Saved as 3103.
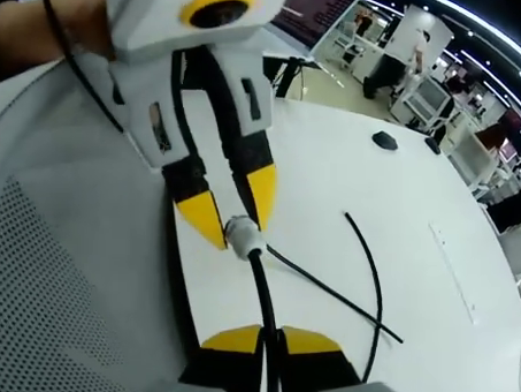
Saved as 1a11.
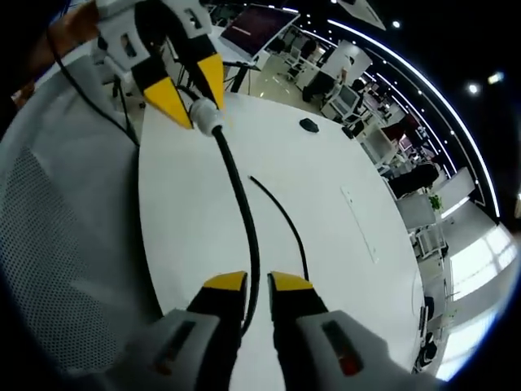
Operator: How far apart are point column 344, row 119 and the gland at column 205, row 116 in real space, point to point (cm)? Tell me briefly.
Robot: Straight line: 292.7 centimetres.
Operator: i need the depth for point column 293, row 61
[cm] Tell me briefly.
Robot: About 313.0 centimetres from the camera.
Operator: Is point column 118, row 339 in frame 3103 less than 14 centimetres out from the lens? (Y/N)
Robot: N
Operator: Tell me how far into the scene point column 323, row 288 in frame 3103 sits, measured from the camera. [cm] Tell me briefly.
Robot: Looks like 31.7 centimetres.
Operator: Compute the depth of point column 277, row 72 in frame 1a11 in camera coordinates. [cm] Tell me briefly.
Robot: It's about 356.1 centimetres away.
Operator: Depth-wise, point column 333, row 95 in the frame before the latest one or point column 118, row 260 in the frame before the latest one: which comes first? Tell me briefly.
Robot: Point column 118, row 260 in the frame before the latest one, I think.
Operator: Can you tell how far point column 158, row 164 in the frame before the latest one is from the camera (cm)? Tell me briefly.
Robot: Roughly 11.9 centimetres.
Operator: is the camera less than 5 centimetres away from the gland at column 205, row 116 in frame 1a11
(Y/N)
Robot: N
